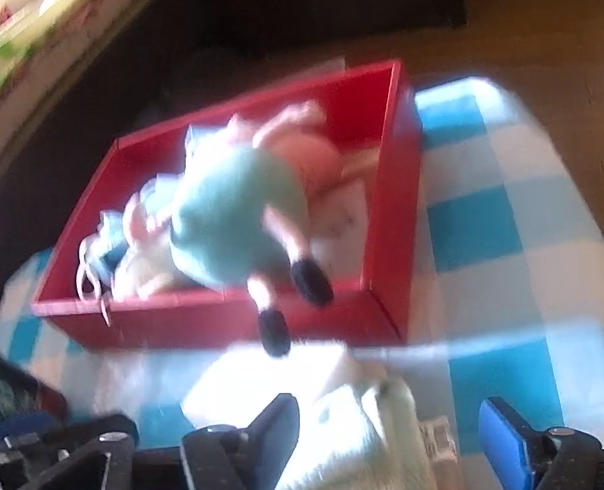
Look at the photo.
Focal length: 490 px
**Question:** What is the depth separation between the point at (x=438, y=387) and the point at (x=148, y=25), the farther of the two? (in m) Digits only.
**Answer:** 0.636

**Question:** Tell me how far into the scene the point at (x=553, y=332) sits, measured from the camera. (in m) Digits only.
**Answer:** 0.234

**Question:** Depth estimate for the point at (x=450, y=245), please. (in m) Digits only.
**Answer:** 0.295

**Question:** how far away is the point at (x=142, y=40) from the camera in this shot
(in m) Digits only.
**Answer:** 0.874

